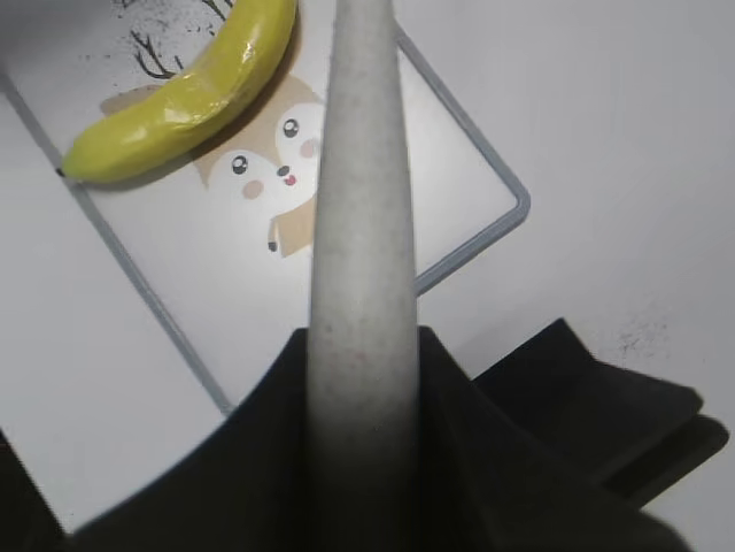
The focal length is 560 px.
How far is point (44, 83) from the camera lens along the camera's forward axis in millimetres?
359

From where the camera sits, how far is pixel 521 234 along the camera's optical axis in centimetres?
33.5

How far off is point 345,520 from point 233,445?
22 millimetres

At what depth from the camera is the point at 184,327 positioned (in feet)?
1.13

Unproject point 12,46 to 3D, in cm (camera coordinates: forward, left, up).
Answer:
(36.2, 22.9, 13.3)

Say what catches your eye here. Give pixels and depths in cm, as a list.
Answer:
- banana (184, 98): 32.1 cm

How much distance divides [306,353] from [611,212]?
0.920 ft

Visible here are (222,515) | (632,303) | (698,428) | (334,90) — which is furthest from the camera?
(632,303)

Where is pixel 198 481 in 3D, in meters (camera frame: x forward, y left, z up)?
(0.068, 0.021, -0.027)

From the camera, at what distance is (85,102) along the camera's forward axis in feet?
1.17

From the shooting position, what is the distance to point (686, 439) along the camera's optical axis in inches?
8.13

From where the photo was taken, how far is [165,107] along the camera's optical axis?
320mm

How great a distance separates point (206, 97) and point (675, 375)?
1.018 feet

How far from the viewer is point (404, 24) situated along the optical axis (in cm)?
34.5

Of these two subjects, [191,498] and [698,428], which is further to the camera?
[698,428]

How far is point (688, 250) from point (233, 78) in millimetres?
277

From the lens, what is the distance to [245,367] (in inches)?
13.36

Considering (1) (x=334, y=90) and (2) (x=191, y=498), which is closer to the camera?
(2) (x=191, y=498)
